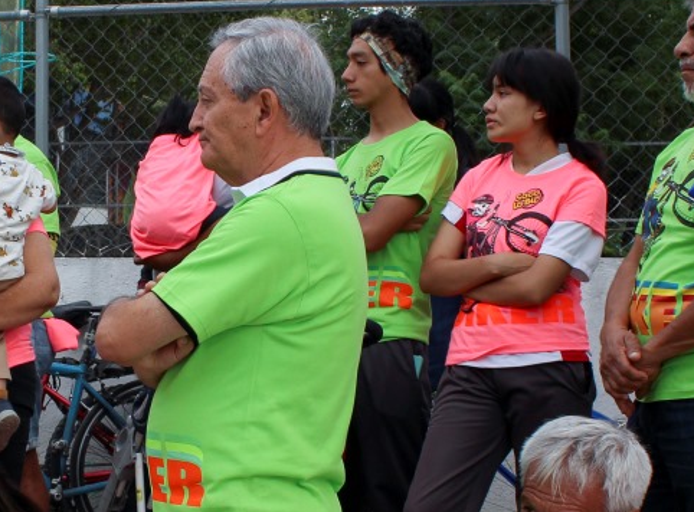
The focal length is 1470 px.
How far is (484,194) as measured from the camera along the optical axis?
4.26 meters

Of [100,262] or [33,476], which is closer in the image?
[33,476]

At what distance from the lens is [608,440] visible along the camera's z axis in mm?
2969

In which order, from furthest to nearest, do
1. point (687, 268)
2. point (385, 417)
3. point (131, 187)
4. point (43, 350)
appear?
point (131, 187), point (43, 350), point (385, 417), point (687, 268)

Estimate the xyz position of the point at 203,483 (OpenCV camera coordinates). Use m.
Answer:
(-0.24, 0.39, 2.49)

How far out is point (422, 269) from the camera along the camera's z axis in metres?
4.22

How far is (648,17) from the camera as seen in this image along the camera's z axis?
5842 mm

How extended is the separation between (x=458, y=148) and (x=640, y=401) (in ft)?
5.07

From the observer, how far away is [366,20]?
186 inches

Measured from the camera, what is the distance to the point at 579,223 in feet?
13.3

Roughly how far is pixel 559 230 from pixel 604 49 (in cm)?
193

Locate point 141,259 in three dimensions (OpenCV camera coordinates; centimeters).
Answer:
(-65, 1, 465)

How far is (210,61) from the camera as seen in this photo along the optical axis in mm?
2615

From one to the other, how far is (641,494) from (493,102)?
1.61m

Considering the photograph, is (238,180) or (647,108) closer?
(238,180)

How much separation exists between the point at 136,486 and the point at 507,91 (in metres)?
1.62

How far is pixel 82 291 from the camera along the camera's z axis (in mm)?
6308

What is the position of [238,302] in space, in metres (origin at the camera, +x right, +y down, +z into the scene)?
(-0.18, 0.08, 2.39)

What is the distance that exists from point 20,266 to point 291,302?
201cm

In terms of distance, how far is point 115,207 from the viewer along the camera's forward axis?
244 inches

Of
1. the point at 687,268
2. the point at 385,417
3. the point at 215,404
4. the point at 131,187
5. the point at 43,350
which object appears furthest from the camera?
the point at 131,187

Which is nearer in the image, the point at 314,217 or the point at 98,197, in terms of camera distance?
the point at 314,217

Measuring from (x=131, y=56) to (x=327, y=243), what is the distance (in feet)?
13.0
